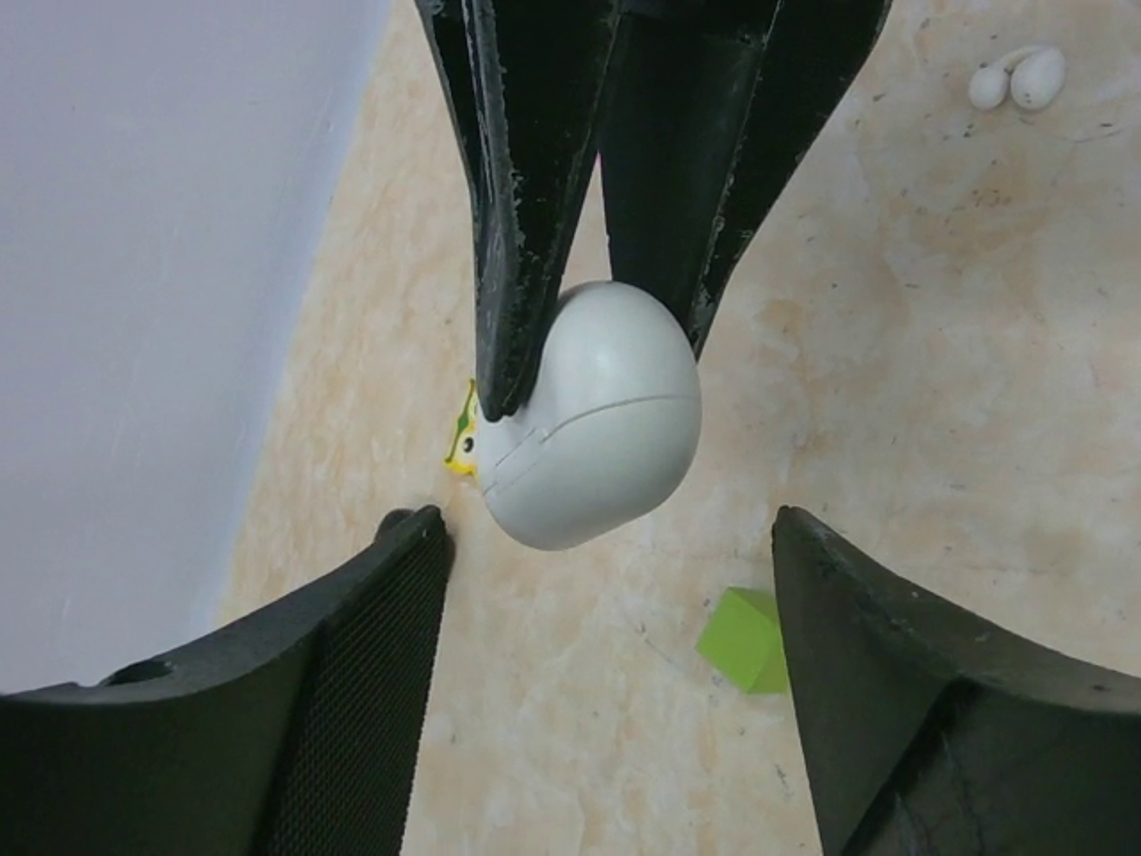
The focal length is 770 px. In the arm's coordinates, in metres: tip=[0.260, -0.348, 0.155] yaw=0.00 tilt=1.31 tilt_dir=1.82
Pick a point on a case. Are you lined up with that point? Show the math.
Case: pixel (592, 430)
Spot straight below the gripper: (611, 528)
Error right in the picture ≈ 0.024 m (measured in the arm's xy plane; from this camera angle, the point appears left of the landing spot)
Error up in the picture ≈ 0.006 m
Picture right, in the arm's axes = (cos(yaw), sin(yaw)) = (cos(0.00), sin(0.00)) = (1.000, 0.000)
Picture up, in the arm's axes = (-sin(yaw), cos(yaw)) = (0.000, 1.000)
Move = error right × picture right + error up × picture up = 0.024 × (1.000, 0.000) + 0.006 × (0.000, 1.000) = (0.024, 0.006) m
Goal = tip + move = (0.260, -0.348) + (0.024, 0.006) = (0.284, -0.342) m
Length of the move = √(0.024² + 0.006²) = 0.025 m
Lined up (within 0.02 m)? 0.025 ≥ 0.02, so no
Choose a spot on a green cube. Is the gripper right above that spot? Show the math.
Green cube: pixel (747, 639)
Spot straight below the gripper: (611, 528)
Error right in the picture ≈ -0.042 m (measured in the arm's xy plane; from this camera angle, the point appears right of the landing spot)
Error up in the picture ≈ -0.012 m
Picture right, in the arm's axes = (cos(yaw), sin(yaw)) = (cos(0.00), sin(0.00)) = (1.000, 0.000)
Picture up, in the arm's axes = (-sin(yaw), cos(yaw)) = (0.000, 1.000)
Move = error right × picture right + error up × picture up = -0.042 × (1.000, 0.000) + (-0.012) × (0.000, 1.000) = (-0.042, -0.012) m
Goal = tip + move = (0.260, -0.348) + (-0.042, -0.012) = (0.218, -0.360) m
Length of the move = √((-0.042)² + (-0.012)²) = 0.044 m
Lined up (within 0.02 m)? 0.044 ≥ 0.02, so no
